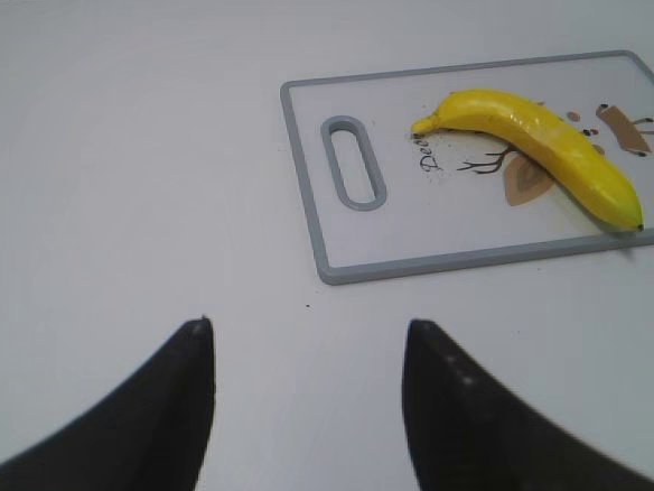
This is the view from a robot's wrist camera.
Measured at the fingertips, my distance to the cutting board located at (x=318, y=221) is 30 centimetres.
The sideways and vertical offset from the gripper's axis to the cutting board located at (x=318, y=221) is 1 centimetre to the right and 8 centimetres down.
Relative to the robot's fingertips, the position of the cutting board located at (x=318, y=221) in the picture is higher.
